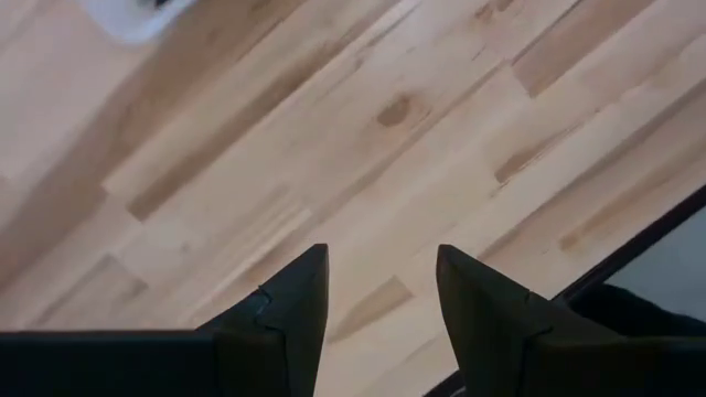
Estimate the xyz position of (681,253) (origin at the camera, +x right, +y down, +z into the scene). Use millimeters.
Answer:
(349, 55, 378)

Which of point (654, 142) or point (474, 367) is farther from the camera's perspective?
point (654, 142)

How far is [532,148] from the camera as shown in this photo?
32.3 cm

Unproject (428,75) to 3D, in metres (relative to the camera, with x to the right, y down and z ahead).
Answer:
(0.061, -0.105, 0.295)

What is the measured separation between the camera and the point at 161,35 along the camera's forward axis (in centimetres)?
26.3

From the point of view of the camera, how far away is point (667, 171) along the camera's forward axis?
34.7 centimetres

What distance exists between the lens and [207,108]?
28.0 cm

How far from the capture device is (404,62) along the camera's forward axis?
290 millimetres

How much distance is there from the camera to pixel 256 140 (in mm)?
291

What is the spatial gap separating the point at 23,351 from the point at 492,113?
32.8cm

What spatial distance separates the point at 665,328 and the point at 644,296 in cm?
5.8

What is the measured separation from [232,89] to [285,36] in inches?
2.28

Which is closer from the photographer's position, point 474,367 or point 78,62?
point 474,367

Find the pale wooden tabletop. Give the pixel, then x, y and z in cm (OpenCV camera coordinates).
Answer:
(364,165), at (0.8, -3.1, 30.8)

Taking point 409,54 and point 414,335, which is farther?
point 414,335

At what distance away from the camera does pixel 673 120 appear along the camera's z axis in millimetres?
334

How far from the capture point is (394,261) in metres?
0.333

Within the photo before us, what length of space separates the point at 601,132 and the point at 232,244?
350 mm
